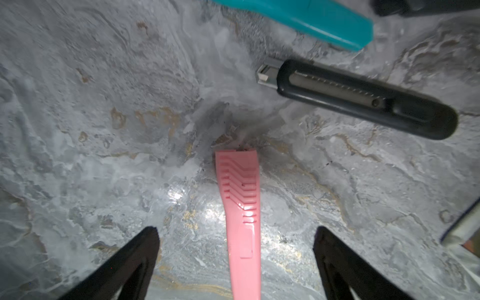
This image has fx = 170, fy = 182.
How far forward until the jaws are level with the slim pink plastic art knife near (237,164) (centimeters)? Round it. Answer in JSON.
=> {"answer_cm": 5}
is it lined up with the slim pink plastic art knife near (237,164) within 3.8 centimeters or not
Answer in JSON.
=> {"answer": true}
